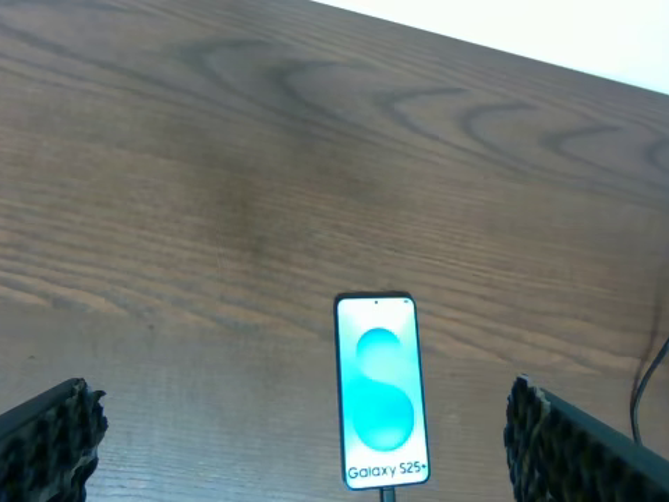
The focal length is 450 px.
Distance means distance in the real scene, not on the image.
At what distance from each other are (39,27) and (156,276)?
256 millimetres

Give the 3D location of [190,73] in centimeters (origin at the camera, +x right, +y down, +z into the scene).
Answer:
(-13.7, -16.8, 42.1)

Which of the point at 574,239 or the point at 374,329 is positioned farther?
the point at 574,239

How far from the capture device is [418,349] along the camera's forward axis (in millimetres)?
409

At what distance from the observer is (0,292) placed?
1.104ft

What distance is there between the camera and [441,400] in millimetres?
410

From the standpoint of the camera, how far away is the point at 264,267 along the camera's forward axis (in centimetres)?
39.7

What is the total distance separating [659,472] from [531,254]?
1.429 ft

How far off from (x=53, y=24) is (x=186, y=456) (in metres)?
0.398

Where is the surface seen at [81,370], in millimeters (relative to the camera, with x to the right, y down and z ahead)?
(-197, 93, 339)

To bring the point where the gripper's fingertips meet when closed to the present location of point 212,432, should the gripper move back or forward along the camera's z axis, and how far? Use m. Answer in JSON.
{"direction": "forward", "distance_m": 0.259}

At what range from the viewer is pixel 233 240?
395mm

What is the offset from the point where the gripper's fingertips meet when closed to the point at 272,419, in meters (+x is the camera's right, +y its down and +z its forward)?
(-0.045, 0.104, 0.274)

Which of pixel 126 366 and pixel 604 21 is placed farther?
pixel 604 21

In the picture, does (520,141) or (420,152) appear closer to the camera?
(420,152)

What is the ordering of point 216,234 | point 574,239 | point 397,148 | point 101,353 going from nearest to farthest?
point 101,353
point 216,234
point 397,148
point 574,239

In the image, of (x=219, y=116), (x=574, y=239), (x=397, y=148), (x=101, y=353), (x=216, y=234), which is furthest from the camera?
(x=574, y=239)

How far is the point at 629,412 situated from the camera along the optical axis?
0.458m

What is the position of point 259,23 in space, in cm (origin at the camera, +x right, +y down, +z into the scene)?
(-7.6, -23.1, 45.3)

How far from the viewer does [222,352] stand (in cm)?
37.0

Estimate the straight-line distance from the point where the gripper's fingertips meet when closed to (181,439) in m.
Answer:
0.299

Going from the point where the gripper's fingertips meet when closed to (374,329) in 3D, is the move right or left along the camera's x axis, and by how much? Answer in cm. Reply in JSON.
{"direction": "right", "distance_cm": 4.1}

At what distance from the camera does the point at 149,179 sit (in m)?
0.388

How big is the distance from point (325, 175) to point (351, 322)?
142mm

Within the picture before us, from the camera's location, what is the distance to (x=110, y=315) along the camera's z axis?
0.354 meters

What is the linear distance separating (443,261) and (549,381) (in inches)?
6.01

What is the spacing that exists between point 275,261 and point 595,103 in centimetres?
42.8
